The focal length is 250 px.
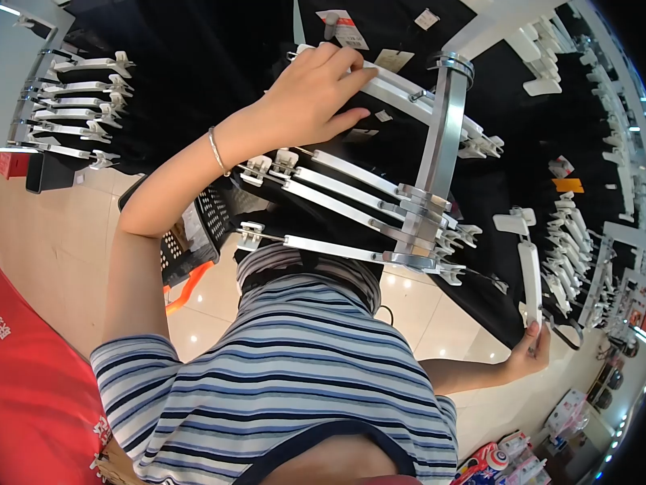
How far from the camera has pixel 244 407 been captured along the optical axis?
152mm

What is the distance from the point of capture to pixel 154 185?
21.2cm

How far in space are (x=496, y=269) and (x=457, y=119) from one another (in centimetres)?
26.4

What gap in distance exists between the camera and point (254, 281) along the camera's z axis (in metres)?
0.43

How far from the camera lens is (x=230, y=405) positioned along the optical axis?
0.15m

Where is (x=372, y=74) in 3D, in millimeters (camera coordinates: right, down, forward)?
(55, -171, 209)

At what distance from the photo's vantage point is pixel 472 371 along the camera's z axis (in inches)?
13.26

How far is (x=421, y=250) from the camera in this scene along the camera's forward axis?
181 mm

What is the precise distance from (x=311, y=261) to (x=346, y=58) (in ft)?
1.04

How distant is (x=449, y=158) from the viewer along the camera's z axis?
0.17 meters

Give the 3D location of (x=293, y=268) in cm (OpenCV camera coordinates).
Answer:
(-5.0, 4.6, 42.8)

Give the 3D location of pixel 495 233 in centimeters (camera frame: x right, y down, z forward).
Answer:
(23.8, -1.2, 28.1)

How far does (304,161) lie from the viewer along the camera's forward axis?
25.6cm

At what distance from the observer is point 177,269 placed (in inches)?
40.93

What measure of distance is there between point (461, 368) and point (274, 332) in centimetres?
35.1
